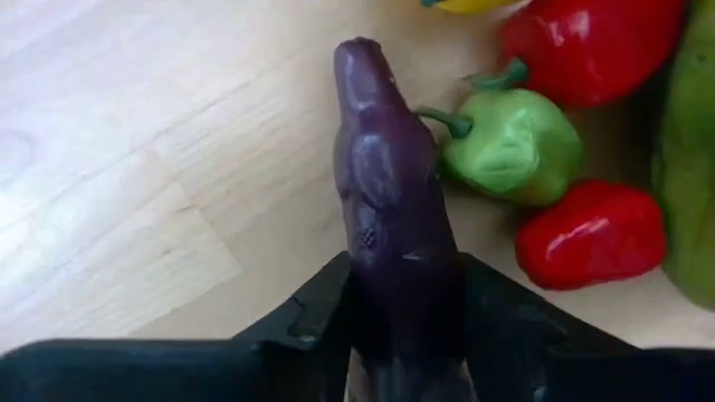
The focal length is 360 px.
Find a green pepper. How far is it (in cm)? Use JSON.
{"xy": [512, 152], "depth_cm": 8.1}
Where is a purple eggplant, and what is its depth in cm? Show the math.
Location: (408, 271)
Opposite edges: (370, 41), (419, 357)
Span in the image = √((419 − 370)² + (357 − 41)²) = 320 px
True span ≈ 7.6 cm
Depth = focal length × true span / span in the image = 360 × 7.6 / 320 = 8.6 cm
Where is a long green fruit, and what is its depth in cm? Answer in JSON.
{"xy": [684, 160], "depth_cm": 7.9}
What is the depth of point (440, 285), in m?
0.084
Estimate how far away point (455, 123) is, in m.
0.091
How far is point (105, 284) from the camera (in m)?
0.117
